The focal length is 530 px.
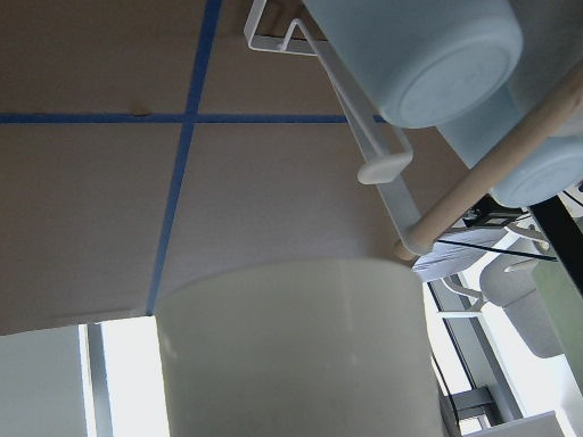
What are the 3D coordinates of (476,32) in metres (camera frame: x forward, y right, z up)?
(0.184, 0.063, 0.063)

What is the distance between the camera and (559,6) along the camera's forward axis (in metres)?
0.24

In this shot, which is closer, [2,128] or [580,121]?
[580,121]

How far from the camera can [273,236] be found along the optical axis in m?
0.62

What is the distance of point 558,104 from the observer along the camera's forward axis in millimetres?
216

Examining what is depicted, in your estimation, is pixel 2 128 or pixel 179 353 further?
pixel 2 128

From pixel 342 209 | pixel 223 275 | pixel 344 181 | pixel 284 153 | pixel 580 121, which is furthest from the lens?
pixel 342 209

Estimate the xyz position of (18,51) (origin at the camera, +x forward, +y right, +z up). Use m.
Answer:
(0.321, -0.169, 0.104)

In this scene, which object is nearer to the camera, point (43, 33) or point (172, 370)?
point (172, 370)

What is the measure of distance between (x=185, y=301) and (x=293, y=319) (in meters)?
0.03

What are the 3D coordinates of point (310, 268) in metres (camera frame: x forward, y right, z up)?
(0.103, 0.004, -0.010)

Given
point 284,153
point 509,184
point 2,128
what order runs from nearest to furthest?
1. point 509,184
2. point 2,128
3. point 284,153

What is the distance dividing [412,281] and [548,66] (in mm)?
172

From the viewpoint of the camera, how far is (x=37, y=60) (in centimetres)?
33.1

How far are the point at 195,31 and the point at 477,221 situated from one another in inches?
27.91

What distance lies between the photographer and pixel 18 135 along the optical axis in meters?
0.38

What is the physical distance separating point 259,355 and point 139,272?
541mm

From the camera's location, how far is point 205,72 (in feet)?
1.24

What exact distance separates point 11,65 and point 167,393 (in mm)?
295

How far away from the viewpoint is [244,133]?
1.472ft

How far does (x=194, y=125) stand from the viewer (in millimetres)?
423

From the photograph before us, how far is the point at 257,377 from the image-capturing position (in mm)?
98
